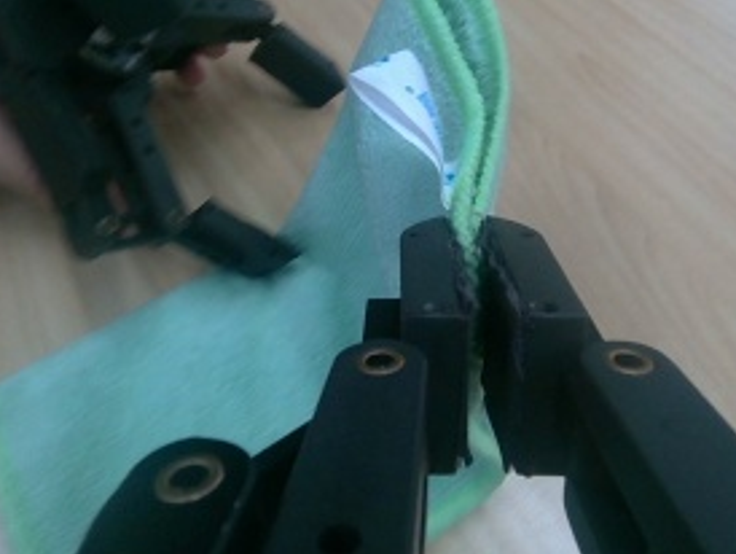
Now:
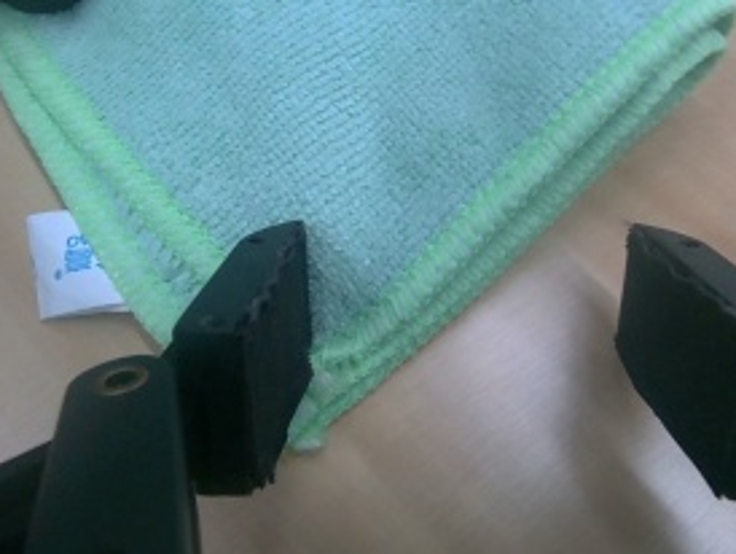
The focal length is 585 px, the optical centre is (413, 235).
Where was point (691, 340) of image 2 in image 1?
on the gripper
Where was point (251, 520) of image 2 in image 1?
out of view
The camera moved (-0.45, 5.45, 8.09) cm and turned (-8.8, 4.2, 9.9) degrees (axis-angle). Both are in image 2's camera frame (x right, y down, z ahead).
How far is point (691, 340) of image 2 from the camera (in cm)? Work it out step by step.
In image 1: it moves with the camera, so can't triangulate
Depth by eye ~ 7.4 cm
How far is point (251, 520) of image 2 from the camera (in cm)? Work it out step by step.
In image 1: out of view, so can't triangulate
Depth by eye ~ 9.8 cm
